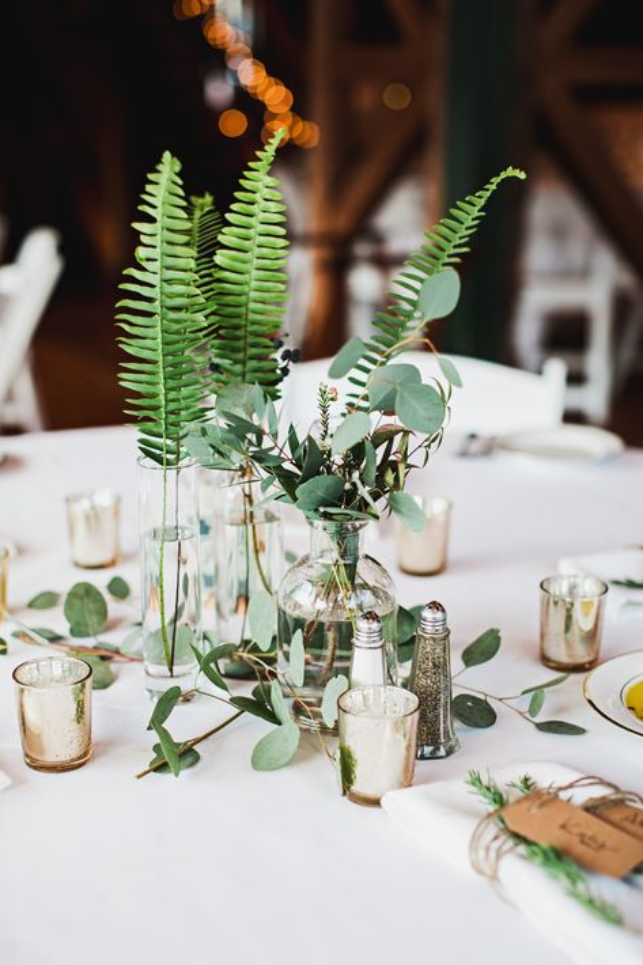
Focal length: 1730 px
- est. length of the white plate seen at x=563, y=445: 0.5 ft.
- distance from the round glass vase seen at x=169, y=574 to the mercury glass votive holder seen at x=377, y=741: 0.8 ft.
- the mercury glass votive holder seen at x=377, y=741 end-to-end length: 0.3 ft.
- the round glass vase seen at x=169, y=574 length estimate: 0.6 ft.
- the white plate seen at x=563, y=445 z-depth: 7.0 ft.
